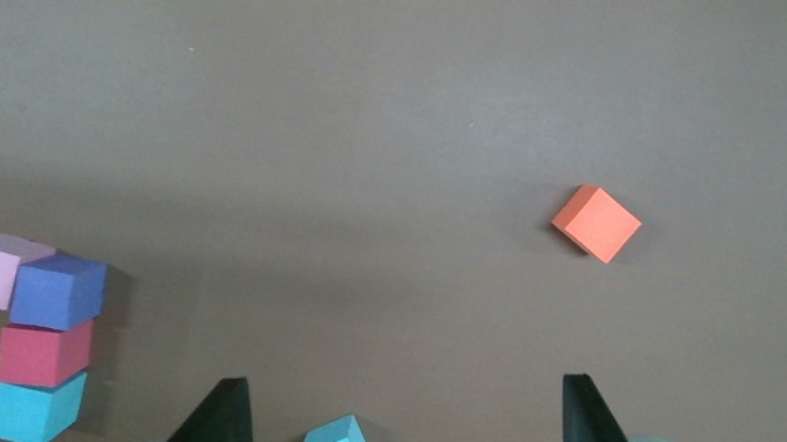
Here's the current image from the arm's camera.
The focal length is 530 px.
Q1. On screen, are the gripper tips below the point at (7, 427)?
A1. no

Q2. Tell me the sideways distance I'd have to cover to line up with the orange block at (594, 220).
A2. right: 17.6 cm

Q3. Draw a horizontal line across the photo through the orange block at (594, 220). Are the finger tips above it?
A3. no

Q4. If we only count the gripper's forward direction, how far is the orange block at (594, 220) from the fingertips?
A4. 40.2 cm

